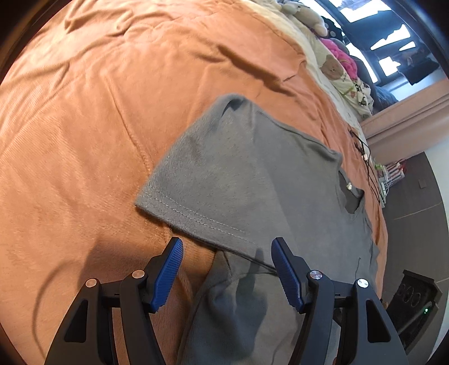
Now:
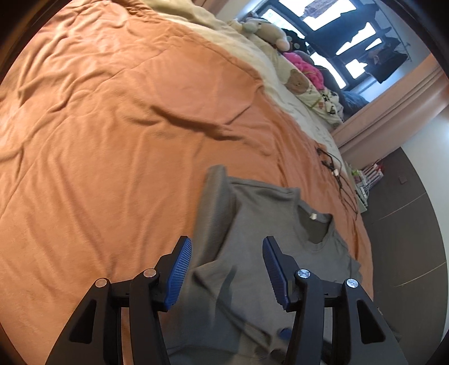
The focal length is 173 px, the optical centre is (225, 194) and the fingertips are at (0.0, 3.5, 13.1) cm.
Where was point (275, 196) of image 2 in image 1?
[323, 154]
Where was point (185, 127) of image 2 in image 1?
[246, 72]
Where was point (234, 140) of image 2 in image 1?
[288, 96]
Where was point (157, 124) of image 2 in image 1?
[222, 62]
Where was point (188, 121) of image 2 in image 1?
[251, 66]
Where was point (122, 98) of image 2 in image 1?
[186, 36]
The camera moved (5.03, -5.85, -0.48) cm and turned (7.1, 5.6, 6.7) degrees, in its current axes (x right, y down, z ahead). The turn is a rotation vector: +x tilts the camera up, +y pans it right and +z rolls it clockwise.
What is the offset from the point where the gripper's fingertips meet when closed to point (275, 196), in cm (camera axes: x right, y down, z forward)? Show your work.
Same point in image 1: (323, 154)
Lens distortion: too large to triangulate
Estimated depth ~ 28.8 cm
Right of the camera ~ 8.6 cm
Down from the camera ~ 0.4 cm
From the fingertips = (right, down, depth) - fingertips = (8.6, 0.4, 28.8) - (0.0, 3.5, 13.1) = (8.6, -3.1, 15.7) cm
Between the fingers? no
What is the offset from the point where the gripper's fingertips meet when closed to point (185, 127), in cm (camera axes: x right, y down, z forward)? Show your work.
Same point in image 1: (246, 72)
Lens distortion: too large to triangulate
Estimated depth ~ 23.9 cm
Right of the camera ~ -6.0 cm
Down from the camera ~ -9.9 cm
From the fingertips = (right, down, depth) - fingertips = (-6.0, -9.9, 23.9) - (0.0, 3.5, 13.1) = (-6.0, -13.4, 10.8) cm
Between the fingers? no
